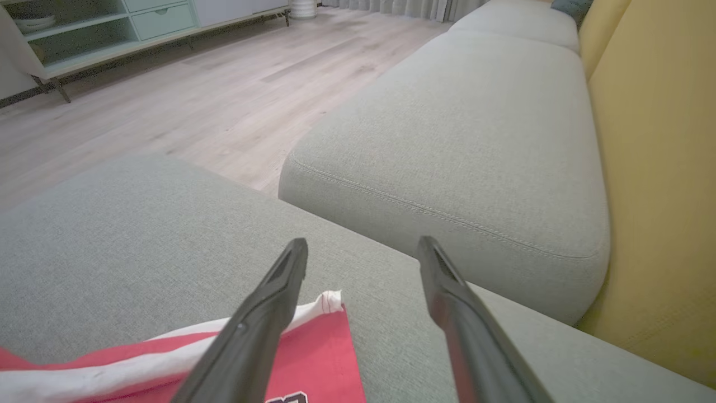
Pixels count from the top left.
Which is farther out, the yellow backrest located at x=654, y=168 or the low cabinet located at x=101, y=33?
The low cabinet
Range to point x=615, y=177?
47.7 cm
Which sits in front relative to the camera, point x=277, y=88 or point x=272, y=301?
Point x=272, y=301
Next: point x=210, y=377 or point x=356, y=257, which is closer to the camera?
Point x=210, y=377
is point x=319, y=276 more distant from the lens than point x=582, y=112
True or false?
False
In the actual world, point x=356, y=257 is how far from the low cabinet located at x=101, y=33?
225.2 cm
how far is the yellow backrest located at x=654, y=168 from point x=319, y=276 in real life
49.8 cm
